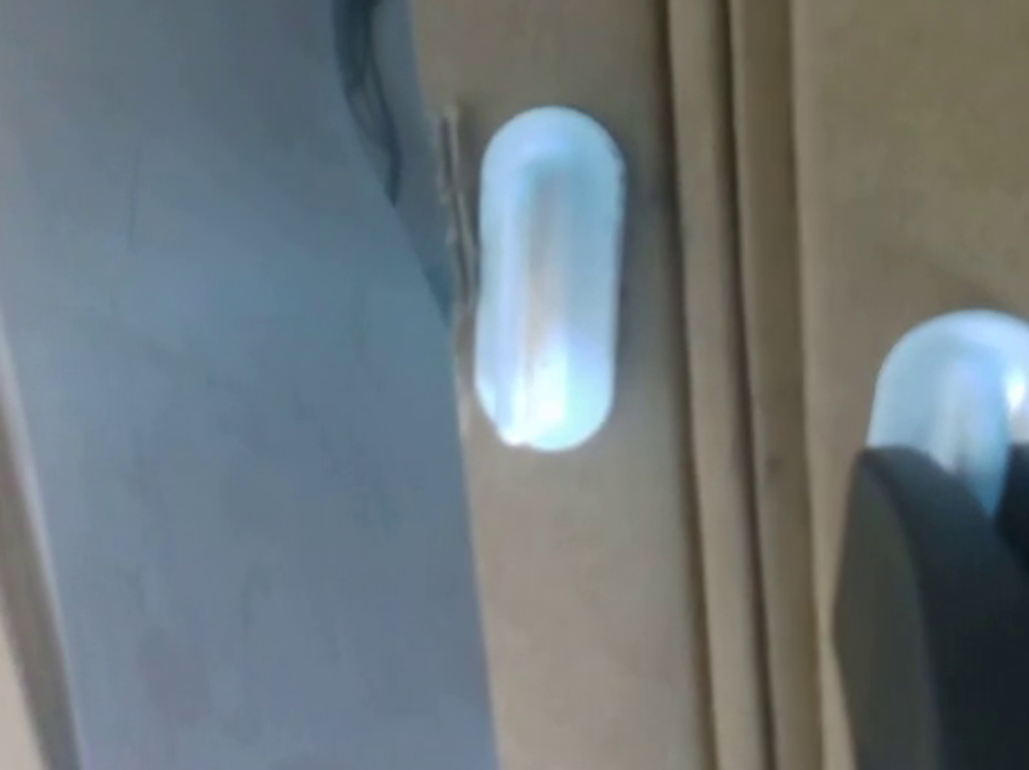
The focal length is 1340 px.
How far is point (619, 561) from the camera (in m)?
0.158
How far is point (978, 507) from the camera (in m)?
0.097
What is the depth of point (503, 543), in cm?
16.2
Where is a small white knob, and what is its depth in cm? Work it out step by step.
Location: (554, 172)
Opposite edges: (539, 449), (556, 108)
Size in the image = sqrt((556 - 539)^2 + (449 - 108)^2) = 341 px
Real size: about 3.9 cm
Depth = focal length * real size / size in the image = 1340 * 3.9 / 341 = 15.3 cm
